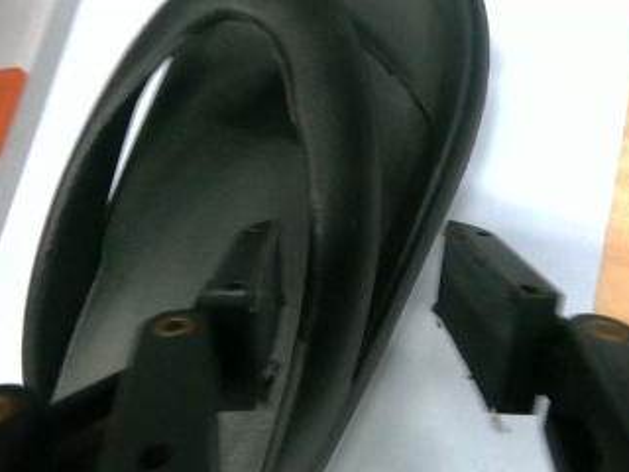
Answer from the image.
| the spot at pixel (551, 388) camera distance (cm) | 7.2 |
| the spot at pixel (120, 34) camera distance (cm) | 18.4 |
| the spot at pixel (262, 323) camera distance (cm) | 8.1 |
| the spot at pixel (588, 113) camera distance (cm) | 15.8 |
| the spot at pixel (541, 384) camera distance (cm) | 7.5 |
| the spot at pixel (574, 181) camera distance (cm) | 15.5 |
